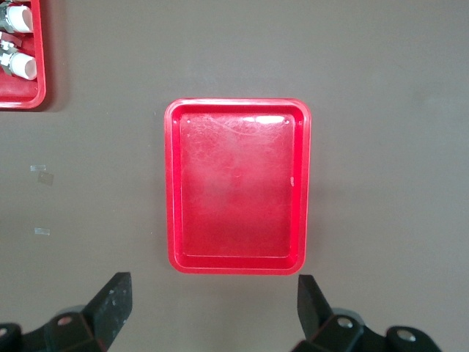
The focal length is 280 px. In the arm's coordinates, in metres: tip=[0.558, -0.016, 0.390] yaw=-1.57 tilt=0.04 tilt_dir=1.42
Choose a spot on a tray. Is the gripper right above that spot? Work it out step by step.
Tray: pixel (238, 152)
Spot straight below the gripper: (236, 185)
Gap right in the picture ≈ 0.005 m
Gap up in the picture ≈ 0.065 m
Picture right, in the arm's axes = (cos(yaw), sin(yaw)) = (cos(-1.57), sin(-1.57)) = (0.001, -1.000)
Picture up, in the arm's axes = (-sin(yaw), cos(yaw)) = (1.000, 0.001)
Move = gap right × picture right + gap up × picture up = 0.005 × (0.001, -1.000) + 0.065 × (1.000, 0.001) = (0.065, -0.005) m
New position = tip + move = (0.558, -0.016) + (0.065, -0.005) = (0.623, -0.021) m
Length of the move = √(0.065² + (-0.005)²) = 0.065 m
Lined up (within 0.02 m)? 0.065 ≥ 0.02, so no
